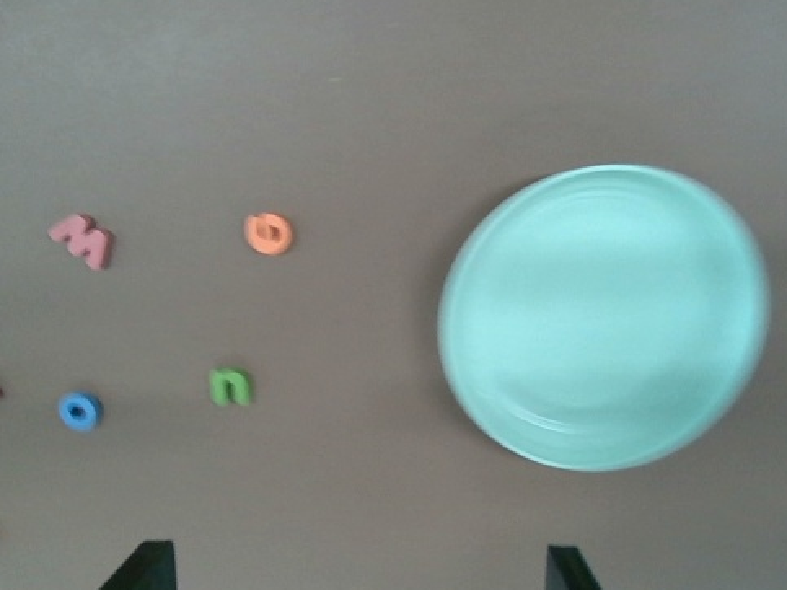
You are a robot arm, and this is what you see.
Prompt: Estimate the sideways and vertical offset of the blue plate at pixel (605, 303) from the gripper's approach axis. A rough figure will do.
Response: Right by 0.14 m, then up by 0.05 m

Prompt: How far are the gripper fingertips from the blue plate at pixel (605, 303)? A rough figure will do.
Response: Approximately 0.29 m

